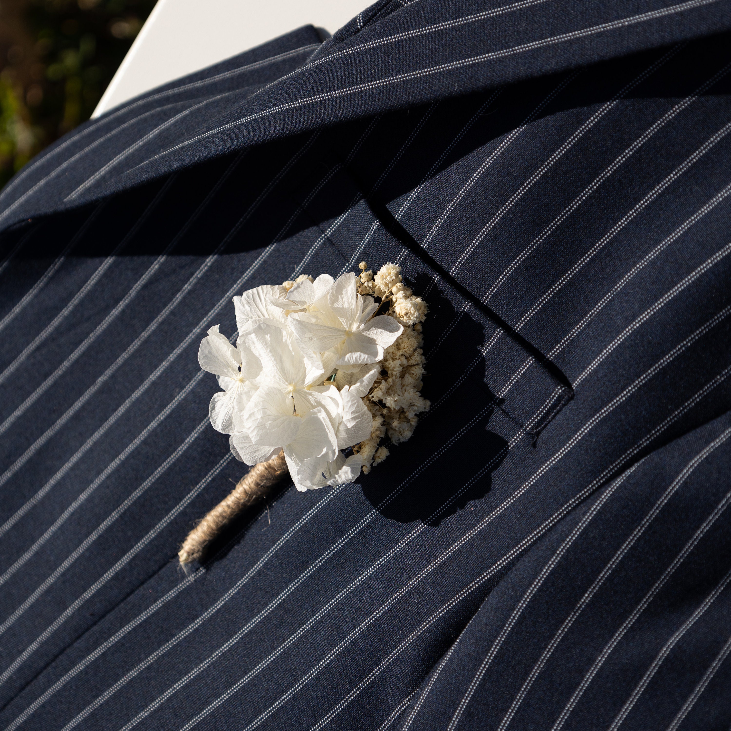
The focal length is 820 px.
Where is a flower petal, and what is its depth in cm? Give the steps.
Pixel: (276, 357)
Edge pixels: (255, 327), (302, 384)
Span in the image = √((302 − 255)² + (384 − 327)²) = 74 px
Real span ≈ 1.9 cm
Depth = focal length × real span ÷ span in the image = 820 × 1.9 ÷ 74 = 21.1 cm
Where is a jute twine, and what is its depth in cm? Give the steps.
Pixel: (233, 506)
Edge pixels: (179, 557), (283, 456)
Span in the image = √((283 − 179)² + (557 − 456)²) = 145 px
Real span ≈ 4.4 cm
Depth = focal length × real span ÷ span in the image = 820 × 4.4 ÷ 145 = 24.9 cm
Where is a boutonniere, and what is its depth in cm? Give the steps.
Pixel: (312, 384)
Edge pixels: (178, 555), (400, 268)
Span in the image = √((400 − 178)² + (555 − 268)²) = 363 px
Real span ≈ 9.4 cm
Depth = focal length × real span ÷ span in the image = 820 × 9.4 ÷ 363 = 21.2 cm
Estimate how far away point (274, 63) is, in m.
0.274
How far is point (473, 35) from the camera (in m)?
0.222
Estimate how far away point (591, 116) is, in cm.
22.5
